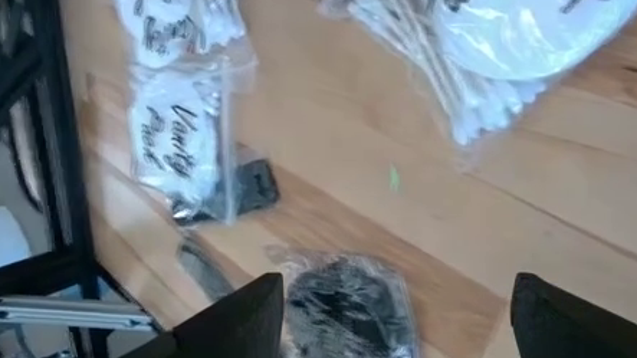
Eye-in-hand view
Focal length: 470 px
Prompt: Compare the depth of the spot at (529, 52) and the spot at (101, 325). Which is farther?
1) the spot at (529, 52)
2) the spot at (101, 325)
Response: 2

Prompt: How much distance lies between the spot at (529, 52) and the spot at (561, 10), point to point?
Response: 1.5 cm

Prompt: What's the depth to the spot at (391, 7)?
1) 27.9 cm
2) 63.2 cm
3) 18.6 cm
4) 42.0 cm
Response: 3

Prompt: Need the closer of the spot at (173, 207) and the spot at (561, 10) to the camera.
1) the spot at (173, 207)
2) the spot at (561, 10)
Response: 2

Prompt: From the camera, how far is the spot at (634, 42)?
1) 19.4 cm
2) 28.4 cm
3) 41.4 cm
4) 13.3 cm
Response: 4

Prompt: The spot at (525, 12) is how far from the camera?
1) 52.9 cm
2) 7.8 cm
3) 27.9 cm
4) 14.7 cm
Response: 4

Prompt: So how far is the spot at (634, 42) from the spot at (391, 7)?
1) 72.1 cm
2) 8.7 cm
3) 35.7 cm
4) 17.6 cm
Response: 2

